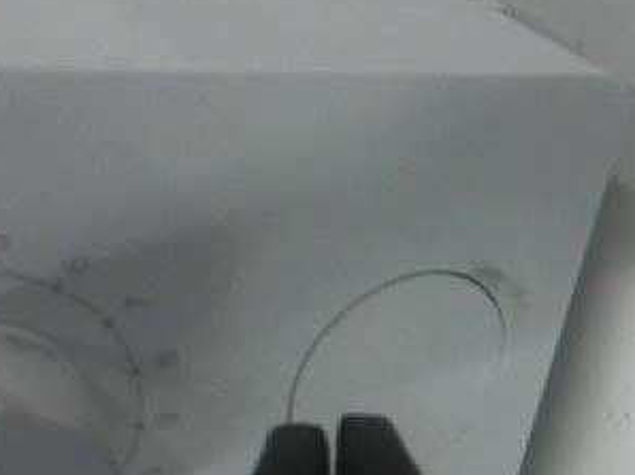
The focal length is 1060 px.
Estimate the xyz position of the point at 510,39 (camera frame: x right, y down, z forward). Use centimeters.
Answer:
(2.7, -2.8, 14.9)

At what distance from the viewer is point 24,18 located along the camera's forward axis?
0.12 meters

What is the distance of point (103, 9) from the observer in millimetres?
127

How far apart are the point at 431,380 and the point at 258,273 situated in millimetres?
36

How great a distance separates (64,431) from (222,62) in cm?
4.3

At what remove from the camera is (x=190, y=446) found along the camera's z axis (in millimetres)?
135

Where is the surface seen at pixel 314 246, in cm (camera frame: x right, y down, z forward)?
(0.0, 0.1, 13.1)

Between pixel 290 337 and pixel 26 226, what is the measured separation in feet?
0.13

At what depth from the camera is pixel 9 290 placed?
0.11 m

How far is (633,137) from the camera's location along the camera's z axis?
17.1 centimetres

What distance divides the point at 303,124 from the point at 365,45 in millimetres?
17

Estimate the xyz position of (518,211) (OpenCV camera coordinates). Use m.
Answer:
(0.027, -0.003, 0.145)

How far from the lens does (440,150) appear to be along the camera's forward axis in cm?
13.4

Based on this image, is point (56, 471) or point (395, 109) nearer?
point (56, 471)

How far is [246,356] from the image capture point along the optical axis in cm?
13.3

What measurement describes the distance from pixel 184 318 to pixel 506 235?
0.155 ft

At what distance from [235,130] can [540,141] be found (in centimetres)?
4.5

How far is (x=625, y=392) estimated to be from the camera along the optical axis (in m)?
0.18

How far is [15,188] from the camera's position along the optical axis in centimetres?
10.9

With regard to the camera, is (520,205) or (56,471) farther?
(520,205)

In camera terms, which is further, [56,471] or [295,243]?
[295,243]
